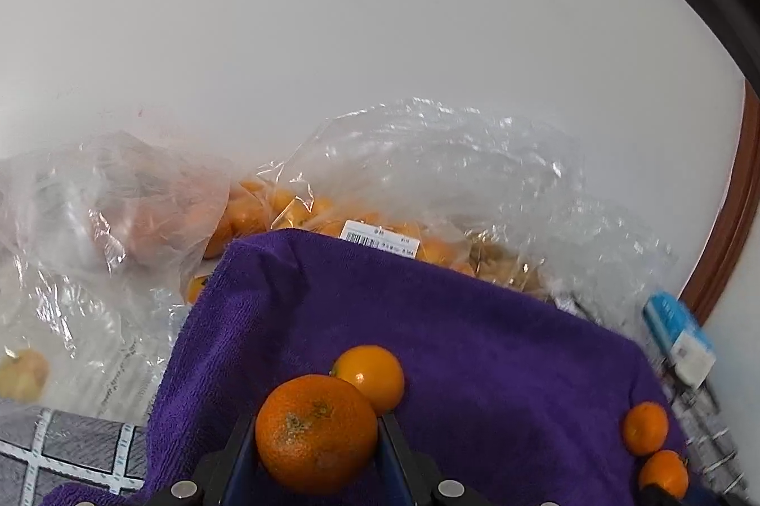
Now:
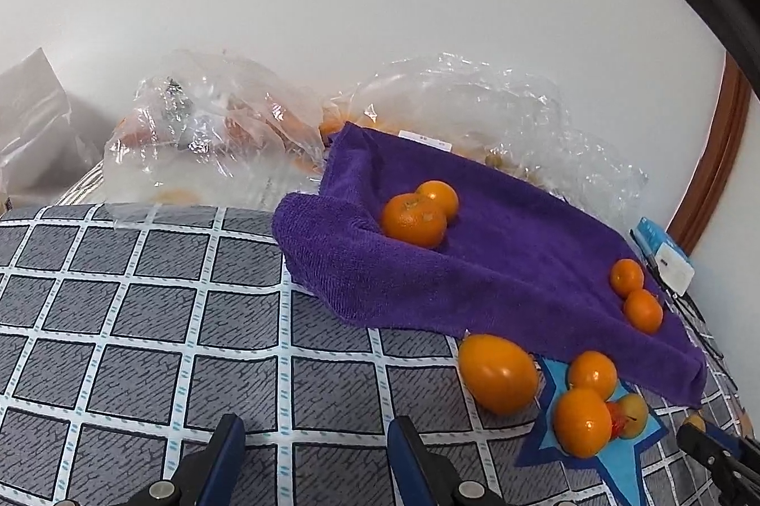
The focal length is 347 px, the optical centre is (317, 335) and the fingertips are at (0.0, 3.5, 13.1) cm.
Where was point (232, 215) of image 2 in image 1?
[56, 428]
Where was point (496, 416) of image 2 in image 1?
out of view
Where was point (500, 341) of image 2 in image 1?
out of view
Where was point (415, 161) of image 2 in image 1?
[358, 281]
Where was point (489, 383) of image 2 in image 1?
out of view
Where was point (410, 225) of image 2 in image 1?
[297, 460]
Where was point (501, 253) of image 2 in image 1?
[474, 454]
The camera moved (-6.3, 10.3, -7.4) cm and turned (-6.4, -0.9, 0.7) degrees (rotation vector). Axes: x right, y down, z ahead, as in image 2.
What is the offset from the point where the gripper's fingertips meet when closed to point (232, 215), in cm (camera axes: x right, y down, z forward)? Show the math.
In image 1: (56, 428)
Lens distortion: too large to triangulate
Depth ~ 19.8 cm
Right of the camera ~ -5.1 cm
Down from the camera ~ -7.3 cm
From the fingertips = (right, down, depth) - fingertips = (-5.1, -7.3, 19.8) - (0.0, 3.5, 13.1) = (-5.1, -10.8, 6.7) cm
Would closing now pinch that exact spot? no
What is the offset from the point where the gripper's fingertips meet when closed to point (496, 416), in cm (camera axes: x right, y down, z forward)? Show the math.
In image 1: out of view, so can't triangulate
Depth ~ 14.4 cm
Right of the camera ~ 8.4 cm
Down from the camera ~ 3.8 cm
From the fingertips = (right, down, depth) - fingertips = (8.4, 3.8, 14.4) - (0.0, 3.5, 13.1) = (8.4, 0.3, 1.3) cm
Would closing now pinch that exact spot? no
